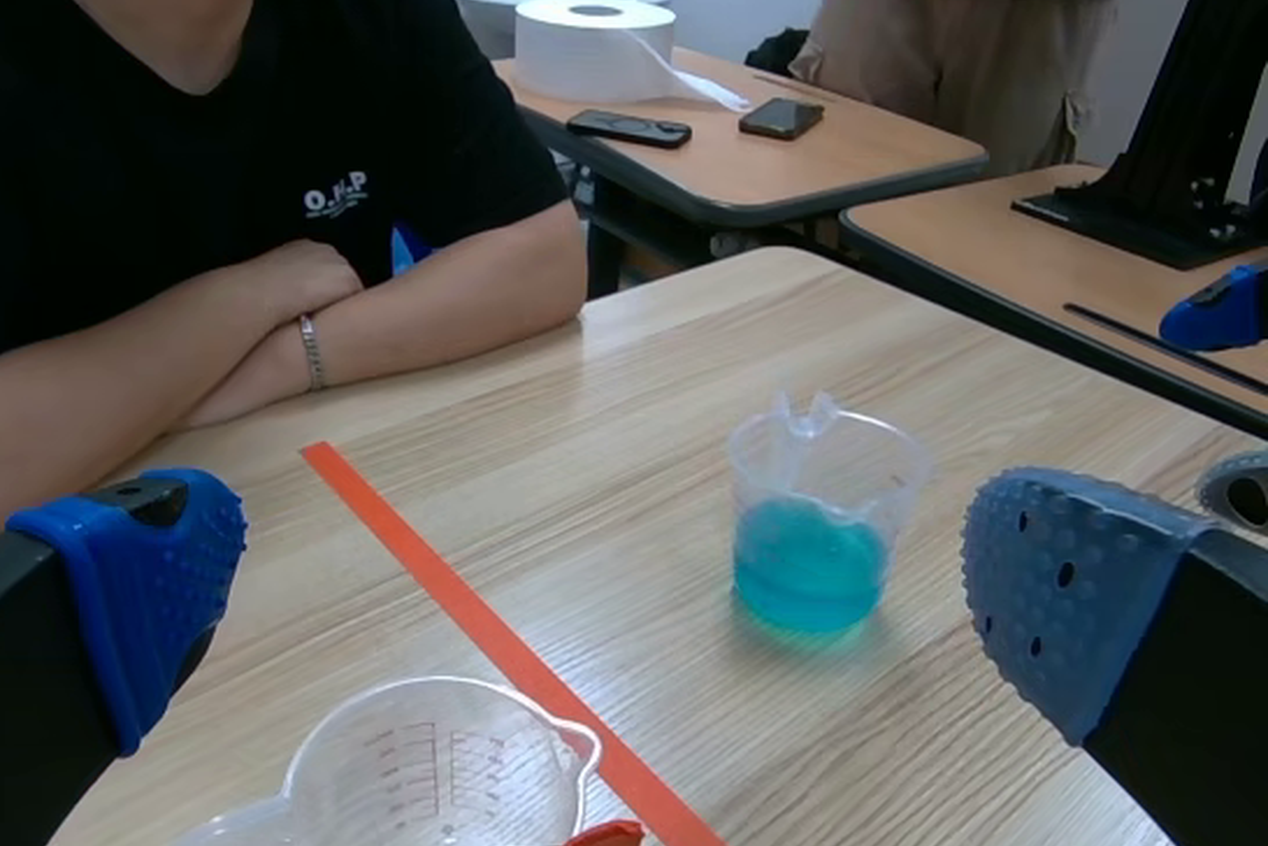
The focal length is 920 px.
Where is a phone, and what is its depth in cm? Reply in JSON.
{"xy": [786, 119], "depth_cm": 120.5}
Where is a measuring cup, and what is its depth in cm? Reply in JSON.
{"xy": [832, 479], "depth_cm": 48.9}
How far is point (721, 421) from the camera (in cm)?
62.9
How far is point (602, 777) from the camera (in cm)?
39.1
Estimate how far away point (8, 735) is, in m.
0.08
